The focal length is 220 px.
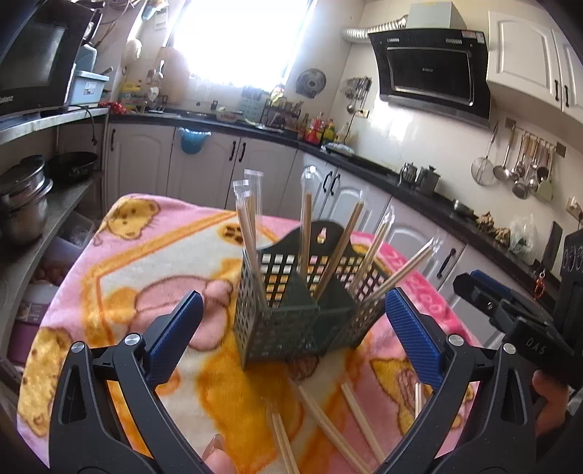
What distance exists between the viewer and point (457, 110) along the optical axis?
0.913 metres

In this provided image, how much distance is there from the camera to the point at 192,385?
0.590ft

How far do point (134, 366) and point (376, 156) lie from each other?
1.789 metres

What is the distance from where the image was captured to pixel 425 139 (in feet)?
3.977

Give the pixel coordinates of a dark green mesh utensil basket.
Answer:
(281, 328)

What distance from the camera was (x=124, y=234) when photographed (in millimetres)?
350

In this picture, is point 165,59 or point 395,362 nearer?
point 395,362

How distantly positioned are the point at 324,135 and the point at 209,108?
999 mm

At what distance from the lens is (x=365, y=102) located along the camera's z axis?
163.2 centimetres

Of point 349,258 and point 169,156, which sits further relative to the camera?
point 169,156

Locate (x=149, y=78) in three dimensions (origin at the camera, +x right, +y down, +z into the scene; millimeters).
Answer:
(-895, -970, 951)

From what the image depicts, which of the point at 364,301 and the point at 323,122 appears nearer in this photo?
the point at 364,301

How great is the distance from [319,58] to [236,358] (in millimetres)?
2305

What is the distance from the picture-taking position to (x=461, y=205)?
898 mm

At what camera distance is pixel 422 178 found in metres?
1.109

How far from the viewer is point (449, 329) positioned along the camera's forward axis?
1.140 feet

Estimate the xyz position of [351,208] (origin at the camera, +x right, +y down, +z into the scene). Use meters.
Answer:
(0.302, -0.122, 1.097)

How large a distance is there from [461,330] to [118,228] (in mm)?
774
